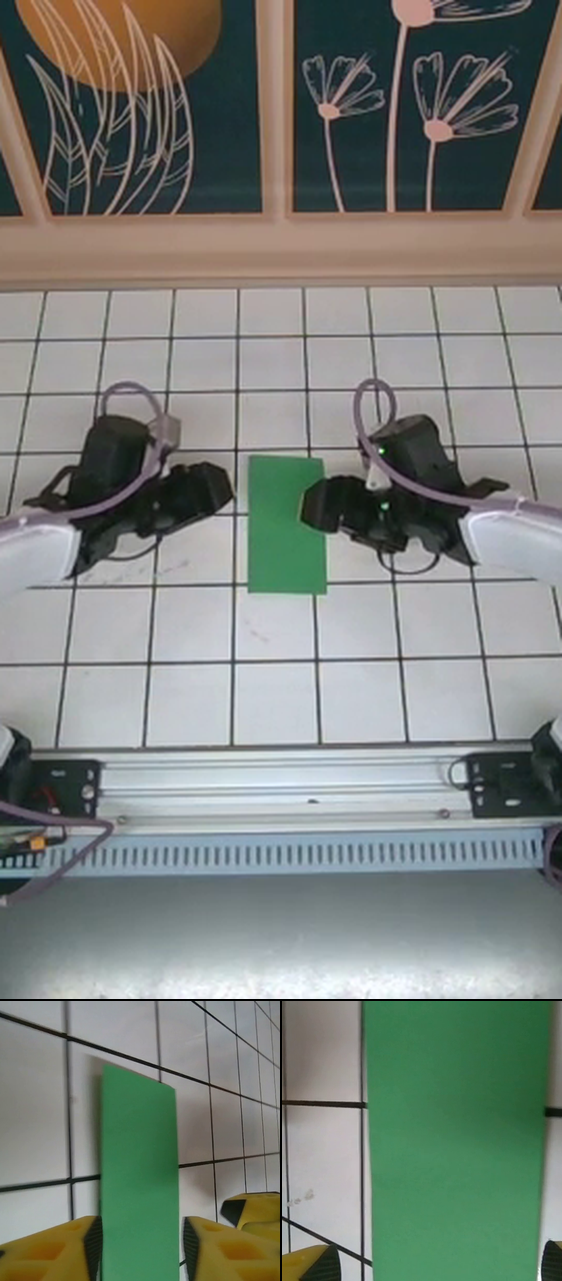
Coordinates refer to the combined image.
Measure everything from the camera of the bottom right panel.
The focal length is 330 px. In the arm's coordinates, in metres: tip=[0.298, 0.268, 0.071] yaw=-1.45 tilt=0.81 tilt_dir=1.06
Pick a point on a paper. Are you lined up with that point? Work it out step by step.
Paper: pixel (455, 1127)
Spot straight below the gripper: (532, 1217)
Gap right in the picture ≈ -0.038 m
Gap up in the picture ≈ 0.039 m
Picture right, in the arm's axes = (cos(yaw), sin(yaw)) = (cos(-1.45), sin(-1.45)) = (0.121, -0.993)
Picture up, in the arm's axes = (-sin(yaw), cos(yaw)) = (0.993, 0.121)
Move = gap right * picture right + gap up * picture up = -0.038 * (0.121, -0.993) + 0.039 * (0.993, 0.121) = (0.034, 0.042) m
Target = tip + move = (0.298, 0.268) + (0.034, 0.042) = (0.332, 0.310) m
Distance to move = sqrt(0.034^2 + 0.042^2) = 0.054 m
Lined up (within 0.02 m)? 0.054 >= 0.02, so no
